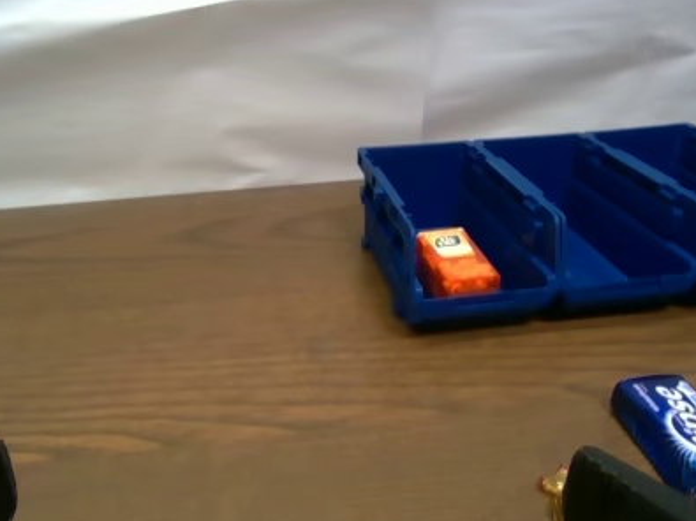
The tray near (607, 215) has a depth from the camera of 48.5 cm.
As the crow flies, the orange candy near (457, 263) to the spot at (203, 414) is 19.6 cm.
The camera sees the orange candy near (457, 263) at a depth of 40.1 cm.
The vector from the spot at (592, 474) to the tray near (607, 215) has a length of 43.5 cm.
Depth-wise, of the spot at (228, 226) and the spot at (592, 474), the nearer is the spot at (592, 474).
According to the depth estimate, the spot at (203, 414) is 33.1 cm from the camera.
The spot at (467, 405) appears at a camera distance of 34.6 cm.
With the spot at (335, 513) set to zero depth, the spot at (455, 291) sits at 11.4 cm.
